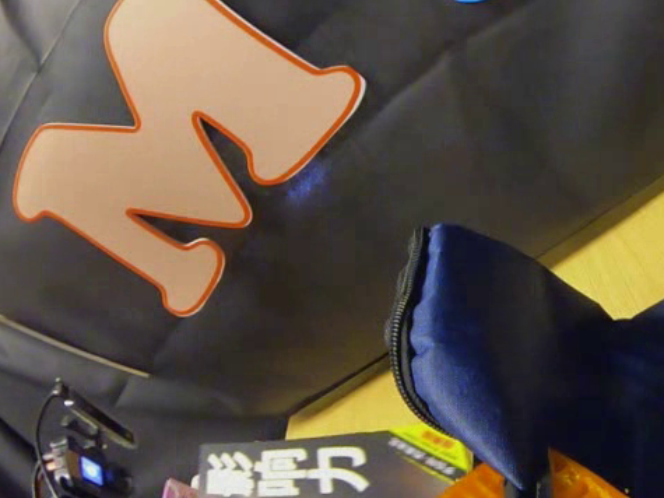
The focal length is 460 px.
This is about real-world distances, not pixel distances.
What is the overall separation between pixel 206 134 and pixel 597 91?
1.354 ft

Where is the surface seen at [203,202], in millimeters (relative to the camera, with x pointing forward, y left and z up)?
(483, 148, 56)

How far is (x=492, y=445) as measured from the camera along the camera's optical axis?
110mm

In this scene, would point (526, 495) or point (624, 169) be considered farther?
point (624, 169)

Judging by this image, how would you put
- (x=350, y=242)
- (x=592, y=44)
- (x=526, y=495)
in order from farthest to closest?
(x=350, y=242) > (x=592, y=44) > (x=526, y=495)

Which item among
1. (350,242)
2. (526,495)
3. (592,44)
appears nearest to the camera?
(526,495)

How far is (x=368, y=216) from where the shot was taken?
49.1 centimetres

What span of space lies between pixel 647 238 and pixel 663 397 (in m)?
0.260

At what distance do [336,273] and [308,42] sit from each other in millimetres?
292

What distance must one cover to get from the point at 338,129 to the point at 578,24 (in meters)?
0.269

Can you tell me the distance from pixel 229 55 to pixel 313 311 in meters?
0.353

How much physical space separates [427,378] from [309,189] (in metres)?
0.370

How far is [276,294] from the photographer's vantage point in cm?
55.5

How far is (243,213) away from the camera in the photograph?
492 millimetres

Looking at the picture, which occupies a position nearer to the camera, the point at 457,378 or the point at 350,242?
the point at 457,378

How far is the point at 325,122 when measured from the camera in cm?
43.8

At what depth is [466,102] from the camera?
0.412 m

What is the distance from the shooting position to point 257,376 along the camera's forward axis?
0.653 meters

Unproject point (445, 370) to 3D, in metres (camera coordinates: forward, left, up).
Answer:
(0.128, -0.033, -0.042)

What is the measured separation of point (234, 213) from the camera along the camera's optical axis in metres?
0.491

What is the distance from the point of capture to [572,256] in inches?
19.43

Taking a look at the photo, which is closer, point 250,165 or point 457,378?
point 457,378

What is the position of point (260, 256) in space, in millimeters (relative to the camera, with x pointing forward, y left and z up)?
(524, 85, -9)
